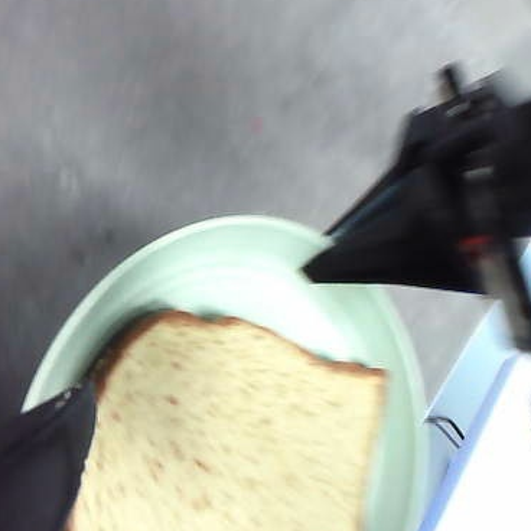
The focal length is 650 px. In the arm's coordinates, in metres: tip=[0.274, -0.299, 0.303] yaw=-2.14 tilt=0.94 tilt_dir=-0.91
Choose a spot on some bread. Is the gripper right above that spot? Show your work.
Bread: pixel (230, 469)
Going straight down, the gripper lands at: (164, 506)
Gap right in the image ≈ 0.024 m
Gap up in the image ≈ 0.016 m
Image right, in the arm's axes = (cos(yaw), sin(yaw)) = (cos(-2.14), sin(-2.14)) = (-0.539, -0.842)
Image up, in the arm's axes = (-sin(yaw), cos(yaw)) = (0.842, -0.539)
Move = gap right * image right + gap up * image up = 0.024 * (-0.539, -0.842) + 0.016 * (0.842, -0.539) = (0.001, -0.029) m
New position = tip + move = (0.274, -0.299) + (0.001, -0.029) = (0.275, -0.328) m
Distance to move = sqrt(0.001^2 + (-0.029)^2) = 0.029 m
Lined up (within 0.02 m)? 0.029 >= 0.02, so no
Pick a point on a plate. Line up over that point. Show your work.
Plate: pixel (209, 246)
Going straight down, the gripper lands at: (164, 506)
Gap right in the image ≈ 0.003 m
Gap up in the image ≈ 0.101 m
Image right, in the arm's axes = (cos(yaw), sin(yaw)) = (cos(-2.14), sin(-2.14)) = (-0.539, -0.842)
Image up, in the arm's axes = (-sin(yaw), cos(yaw)) = (0.842, -0.539)
Move = gap right * image right + gap up * image up = 0.003 * (-0.539, -0.842) + 0.101 * (0.842, -0.539) = (0.083, -0.057) m
New position = tip + move = (0.274, -0.299) + (0.083, -0.057) = (0.357, -0.356) m
Distance to move = sqrt(0.083^2 + (-0.057)^2) = 0.101 m
Lined up before the move (within 0.02 m)? 0.101 >= 0.02, so no
